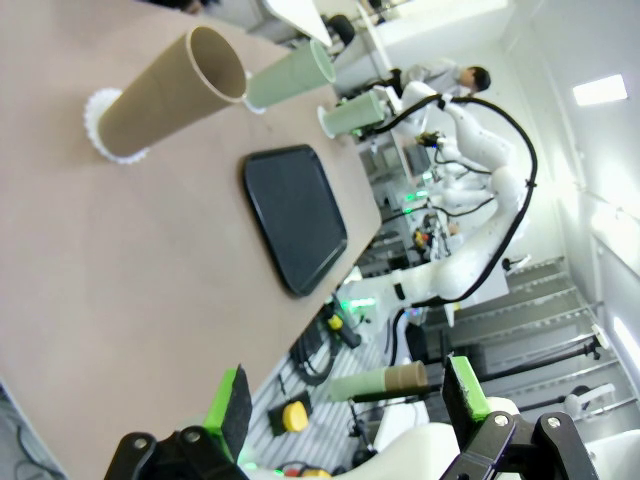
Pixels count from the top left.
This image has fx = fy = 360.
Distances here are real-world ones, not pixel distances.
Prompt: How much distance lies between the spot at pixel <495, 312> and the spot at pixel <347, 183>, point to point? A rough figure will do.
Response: about 426 cm

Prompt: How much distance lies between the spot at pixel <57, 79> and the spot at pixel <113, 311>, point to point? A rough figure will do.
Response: about 26 cm

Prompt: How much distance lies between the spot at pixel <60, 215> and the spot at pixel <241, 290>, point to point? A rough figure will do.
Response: about 27 cm

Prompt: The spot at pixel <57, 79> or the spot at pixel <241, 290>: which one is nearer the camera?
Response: the spot at pixel <57, 79>

